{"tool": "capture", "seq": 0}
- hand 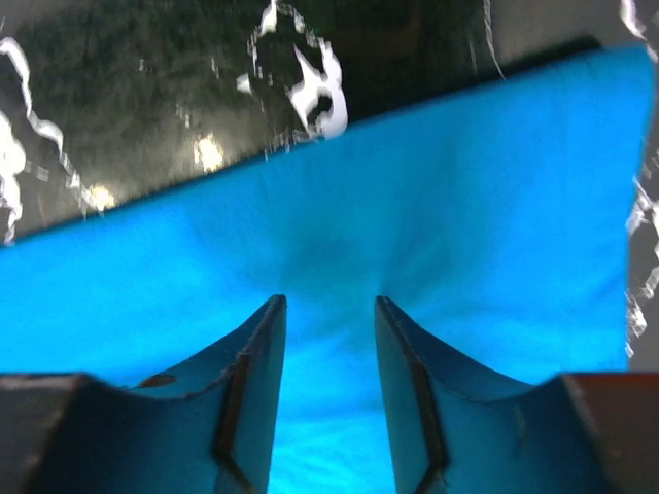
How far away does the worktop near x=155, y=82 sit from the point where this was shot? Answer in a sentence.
The distance between the lens and the worktop near x=155, y=82 is 11.8 cm.
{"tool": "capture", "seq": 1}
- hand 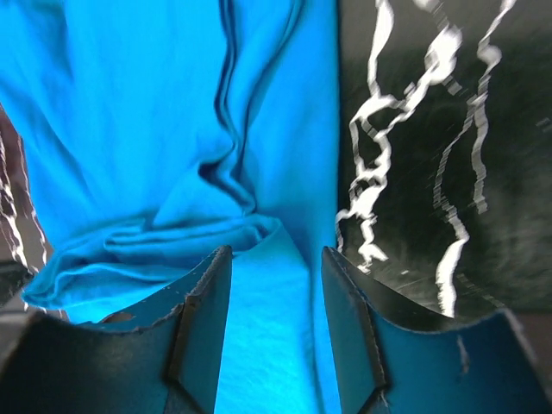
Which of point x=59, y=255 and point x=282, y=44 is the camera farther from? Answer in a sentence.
Comparing point x=282, y=44 and point x=59, y=255, the more distant object is point x=59, y=255.
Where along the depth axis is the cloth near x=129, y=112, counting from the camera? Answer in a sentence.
Along the camera's viewing axis, the cloth near x=129, y=112 is 20.6 cm out.
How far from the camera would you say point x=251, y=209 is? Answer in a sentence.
Point x=251, y=209 lies at roughly 18.5 cm from the camera.
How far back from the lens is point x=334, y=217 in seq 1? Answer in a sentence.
Point x=334, y=217 in seq 1 has a depth from the camera of 17.3 cm.
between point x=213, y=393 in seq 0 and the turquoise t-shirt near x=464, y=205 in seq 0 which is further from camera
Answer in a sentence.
Of point x=213, y=393 in seq 0 and the turquoise t-shirt near x=464, y=205 in seq 0, the one farther from the camera is the turquoise t-shirt near x=464, y=205 in seq 0.
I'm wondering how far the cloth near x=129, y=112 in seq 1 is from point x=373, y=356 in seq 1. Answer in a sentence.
The 3D distance between point x=373, y=356 in seq 1 and the cloth near x=129, y=112 in seq 1 comes to 19.7 cm.
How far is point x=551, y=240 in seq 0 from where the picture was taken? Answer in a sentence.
The range from the camera to point x=551, y=240 in seq 0 is 13.9 cm.
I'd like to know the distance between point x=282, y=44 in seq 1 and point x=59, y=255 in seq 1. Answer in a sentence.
Taking depth into account, point x=282, y=44 in seq 1 and point x=59, y=255 in seq 1 are 20.3 cm apart.
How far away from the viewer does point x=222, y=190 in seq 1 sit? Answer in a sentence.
From the look of it, point x=222, y=190 in seq 1 is 18.5 cm from the camera.
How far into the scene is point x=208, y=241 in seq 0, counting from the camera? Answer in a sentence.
The estimated depth of point x=208, y=241 in seq 0 from the camera is 14.7 cm.
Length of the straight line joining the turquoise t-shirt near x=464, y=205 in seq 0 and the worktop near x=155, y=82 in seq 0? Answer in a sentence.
Measured point to point, the turquoise t-shirt near x=464, y=205 in seq 0 and the worktop near x=155, y=82 in seq 0 are 10.4 cm apart.
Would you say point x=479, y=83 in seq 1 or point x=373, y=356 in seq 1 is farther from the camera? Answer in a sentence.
Looking at point x=479, y=83 in seq 1 and point x=373, y=356 in seq 1, the one further back is point x=479, y=83 in seq 1.
